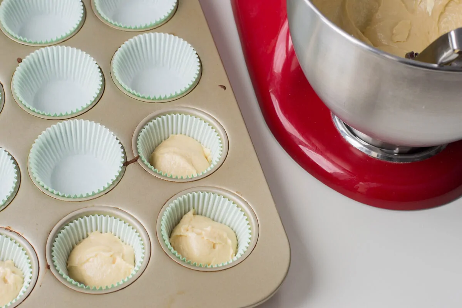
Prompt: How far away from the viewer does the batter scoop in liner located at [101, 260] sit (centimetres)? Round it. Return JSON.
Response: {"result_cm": 54}

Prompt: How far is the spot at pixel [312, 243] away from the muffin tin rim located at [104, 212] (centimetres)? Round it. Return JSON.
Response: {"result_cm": 16}

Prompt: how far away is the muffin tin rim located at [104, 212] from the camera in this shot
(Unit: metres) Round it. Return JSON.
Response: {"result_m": 0.55}

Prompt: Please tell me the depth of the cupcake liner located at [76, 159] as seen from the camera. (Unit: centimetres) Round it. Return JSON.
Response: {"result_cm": 61}

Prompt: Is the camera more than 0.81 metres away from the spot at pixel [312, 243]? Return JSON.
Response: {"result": false}

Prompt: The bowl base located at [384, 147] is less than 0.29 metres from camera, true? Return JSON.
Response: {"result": false}

